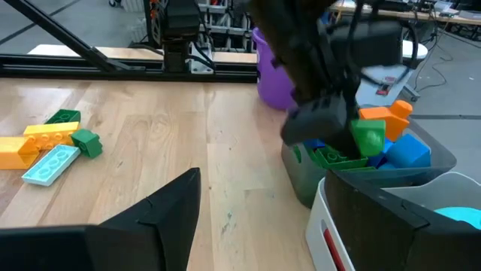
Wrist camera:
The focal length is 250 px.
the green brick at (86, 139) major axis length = 4.4 centimetres
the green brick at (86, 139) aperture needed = 3.0 centimetres
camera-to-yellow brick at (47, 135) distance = 33.2 centimetres
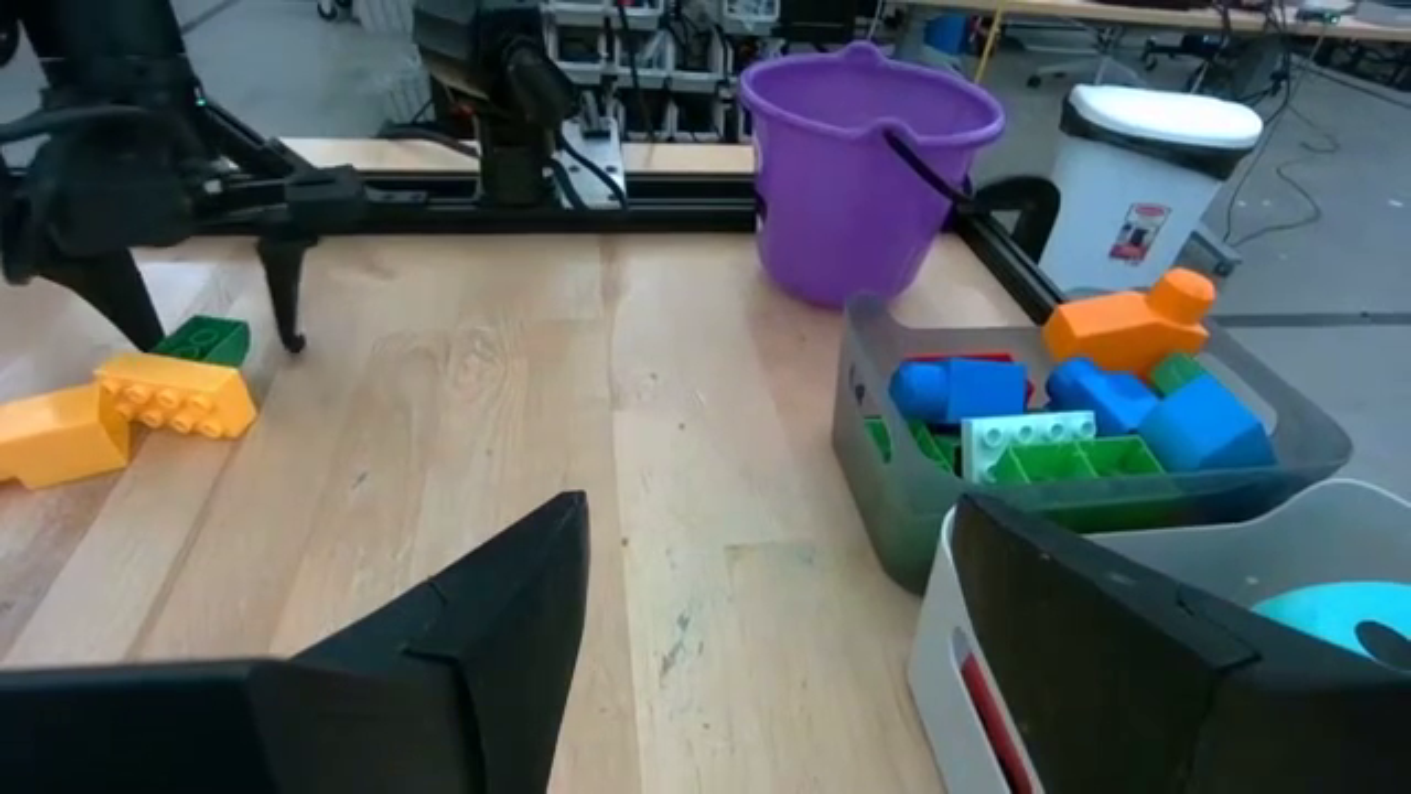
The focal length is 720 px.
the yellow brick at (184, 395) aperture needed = 3.3 centimetres
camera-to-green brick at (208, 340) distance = 38.1 centimetres
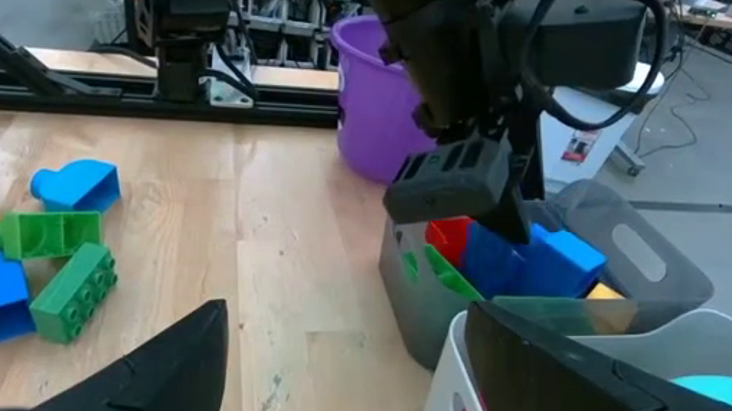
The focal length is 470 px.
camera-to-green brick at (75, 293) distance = 29.4 centimetres
